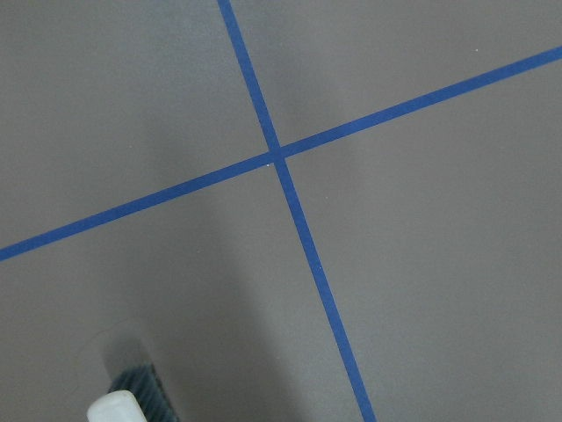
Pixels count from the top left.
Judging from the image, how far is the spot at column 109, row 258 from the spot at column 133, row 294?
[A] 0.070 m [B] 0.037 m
B
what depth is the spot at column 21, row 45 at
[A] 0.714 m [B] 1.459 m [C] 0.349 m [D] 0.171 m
C
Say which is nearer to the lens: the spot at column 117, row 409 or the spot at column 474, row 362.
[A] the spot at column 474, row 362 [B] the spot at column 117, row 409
B
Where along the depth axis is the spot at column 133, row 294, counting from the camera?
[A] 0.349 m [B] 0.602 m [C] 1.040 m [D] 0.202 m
A
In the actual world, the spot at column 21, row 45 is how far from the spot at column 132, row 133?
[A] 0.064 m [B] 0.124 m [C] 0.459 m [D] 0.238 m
B
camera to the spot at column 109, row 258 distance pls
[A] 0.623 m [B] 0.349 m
B
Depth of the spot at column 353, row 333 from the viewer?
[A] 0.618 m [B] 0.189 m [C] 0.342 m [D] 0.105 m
C
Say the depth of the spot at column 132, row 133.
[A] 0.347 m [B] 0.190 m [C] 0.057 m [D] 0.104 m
A
